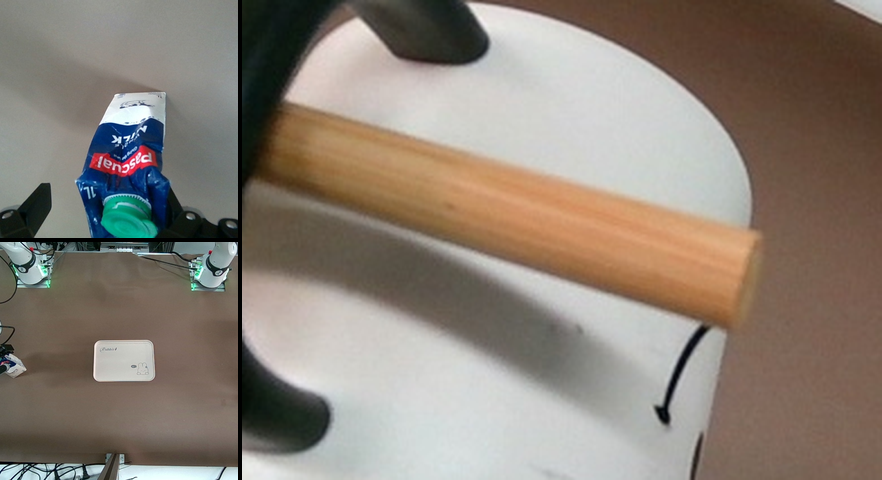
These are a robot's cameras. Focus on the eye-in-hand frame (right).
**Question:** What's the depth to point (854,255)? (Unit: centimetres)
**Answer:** 44.1 centimetres.

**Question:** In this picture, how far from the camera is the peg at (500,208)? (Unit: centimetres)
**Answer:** 8.7 centimetres.

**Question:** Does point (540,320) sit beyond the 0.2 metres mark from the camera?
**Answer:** No.

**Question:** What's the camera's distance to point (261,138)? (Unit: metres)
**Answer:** 0.089 metres.

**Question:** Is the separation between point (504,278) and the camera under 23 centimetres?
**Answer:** Yes.

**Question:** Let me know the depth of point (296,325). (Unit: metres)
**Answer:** 0.120 metres.

